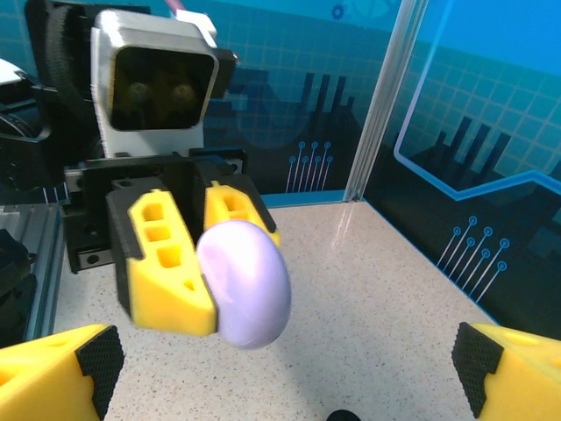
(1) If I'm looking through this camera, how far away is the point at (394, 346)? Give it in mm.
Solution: 541
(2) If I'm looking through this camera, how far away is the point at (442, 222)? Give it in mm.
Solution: 751
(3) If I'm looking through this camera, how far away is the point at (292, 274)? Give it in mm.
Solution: 643
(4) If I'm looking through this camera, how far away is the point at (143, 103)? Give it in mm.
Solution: 141
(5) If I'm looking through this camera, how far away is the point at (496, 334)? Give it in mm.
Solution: 80
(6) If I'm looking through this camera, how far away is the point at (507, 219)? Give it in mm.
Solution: 621
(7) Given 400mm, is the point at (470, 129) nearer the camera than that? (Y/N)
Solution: N
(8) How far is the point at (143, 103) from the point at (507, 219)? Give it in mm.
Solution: 674
